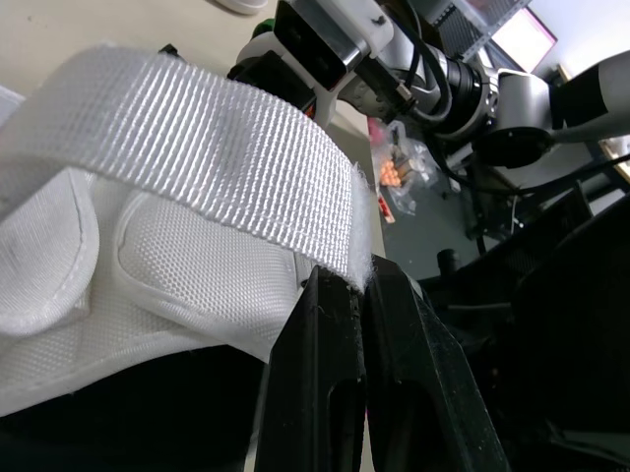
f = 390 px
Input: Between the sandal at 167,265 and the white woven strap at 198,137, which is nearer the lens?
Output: The white woven strap is closer.
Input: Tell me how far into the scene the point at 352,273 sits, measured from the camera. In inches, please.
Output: The camera is 2.8 in from the point at 352,273.
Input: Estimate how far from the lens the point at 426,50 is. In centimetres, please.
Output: The camera is 26.9 cm from the point at 426,50.
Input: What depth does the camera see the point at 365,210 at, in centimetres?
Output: I'd say 8.0 cm.
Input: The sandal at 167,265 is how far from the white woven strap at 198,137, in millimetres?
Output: 61 mm
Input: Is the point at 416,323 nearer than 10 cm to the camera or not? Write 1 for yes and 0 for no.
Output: 1
